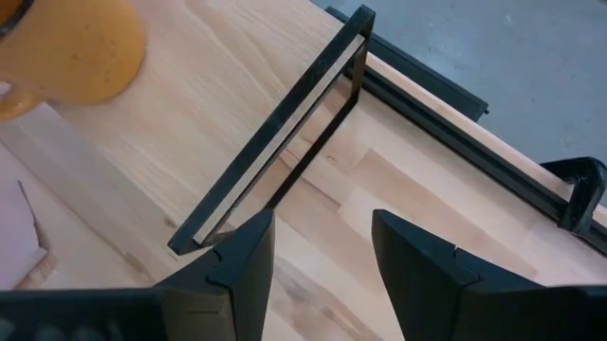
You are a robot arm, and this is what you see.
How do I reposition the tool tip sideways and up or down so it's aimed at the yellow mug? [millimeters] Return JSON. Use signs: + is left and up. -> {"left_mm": 146, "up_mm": 64}
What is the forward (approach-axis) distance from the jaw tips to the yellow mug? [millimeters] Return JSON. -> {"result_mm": 100}
